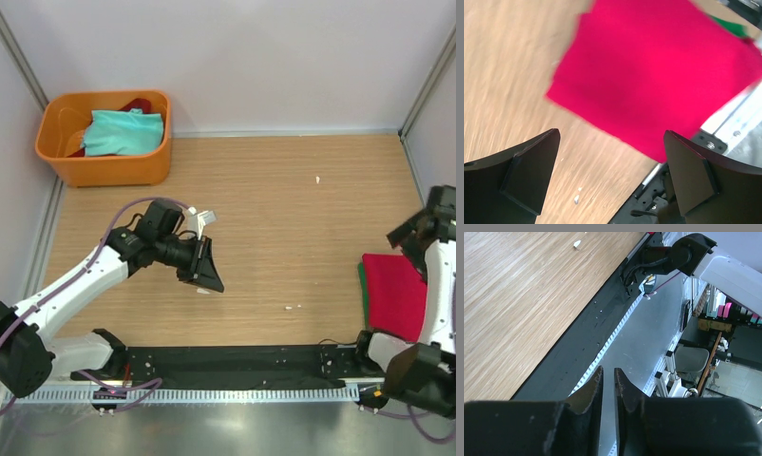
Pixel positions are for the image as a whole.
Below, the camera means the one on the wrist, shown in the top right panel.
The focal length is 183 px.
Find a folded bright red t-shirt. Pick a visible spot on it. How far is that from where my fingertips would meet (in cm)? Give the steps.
Where the fingertips would meet: pixel (610, 133), depth ~ 14.9 cm
Folded bright red t-shirt: pixel (659, 70), depth ~ 26.0 cm
Ahead = object depth - fingertip depth = 26.0 - 14.9 = 11.1 cm
Right of the fingertips ~ 6.9 cm
Down from the fingertips ~ -7.7 cm
Straight-line distance = sqrt(ahead**2 + right**2 + down**2) = sqrt(11.1**2 + 6.9**2 + (-7.7)**2) = 15.2 cm
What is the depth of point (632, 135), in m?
0.302
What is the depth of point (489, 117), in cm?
33.2
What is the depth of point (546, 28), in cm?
26.8
